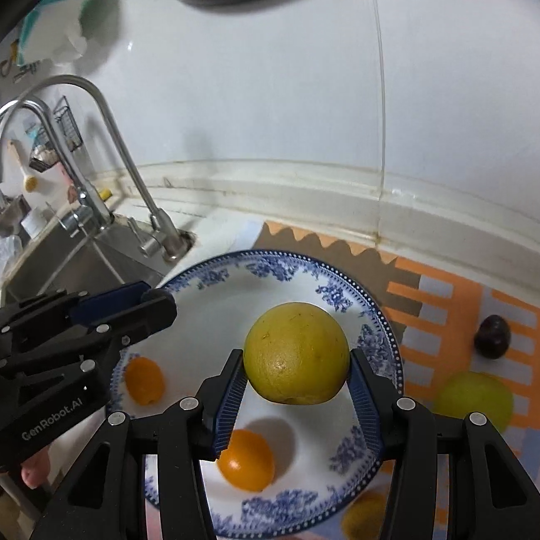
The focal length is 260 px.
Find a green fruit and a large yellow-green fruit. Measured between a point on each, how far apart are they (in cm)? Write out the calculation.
Green fruit: pixel (467, 392), depth ≈ 9.6 cm
Large yellow-green fruit: pixel (296, 349), depth ≈ 9.9 cm
Gap in the image plane ≈ 8.7 cm
Depth gap = 9.9 - 9.6 = 0.3 cm
Total distance = sqrt(gap in the image plane^2 + depth gap^2) = sqrt(8.7^2 + 0.3^2) = 8.7 cm
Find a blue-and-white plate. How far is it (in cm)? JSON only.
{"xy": [324, 460], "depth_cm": 11.7}
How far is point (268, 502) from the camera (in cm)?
10.2
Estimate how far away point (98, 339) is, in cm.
8.8
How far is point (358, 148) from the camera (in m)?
0.186
